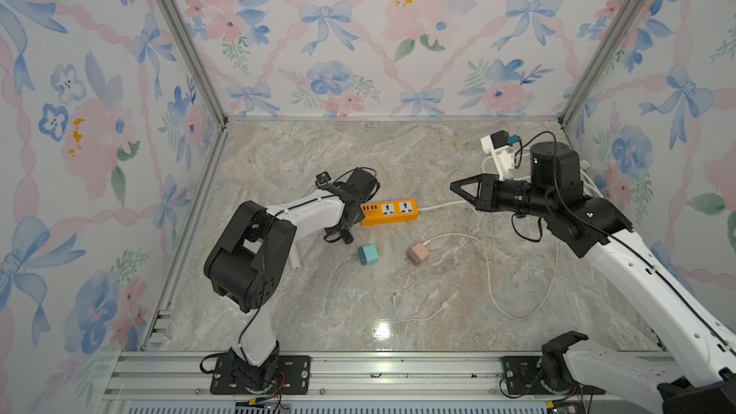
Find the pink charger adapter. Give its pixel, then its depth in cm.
(416, 254), 90.3 cm
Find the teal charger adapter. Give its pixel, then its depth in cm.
(368, 254), 90.6 cm
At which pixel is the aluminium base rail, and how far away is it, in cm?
(196, 389), 73.6 cm
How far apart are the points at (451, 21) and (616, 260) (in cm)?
73.5
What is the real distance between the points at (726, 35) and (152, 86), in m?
1.255
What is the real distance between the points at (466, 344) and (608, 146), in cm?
70.7
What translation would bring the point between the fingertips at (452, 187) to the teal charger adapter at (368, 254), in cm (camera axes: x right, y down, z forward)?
-16.9, 18.4, 18.6
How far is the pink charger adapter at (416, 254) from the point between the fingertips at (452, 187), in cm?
26.4
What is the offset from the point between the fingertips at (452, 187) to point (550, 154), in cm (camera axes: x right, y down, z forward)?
11.4, -6.5, -16.6
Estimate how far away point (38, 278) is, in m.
0.581
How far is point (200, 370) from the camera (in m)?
0.744
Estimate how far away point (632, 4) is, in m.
0.919
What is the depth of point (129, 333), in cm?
81.0
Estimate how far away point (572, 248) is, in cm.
53.6
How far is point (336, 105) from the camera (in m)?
1.233
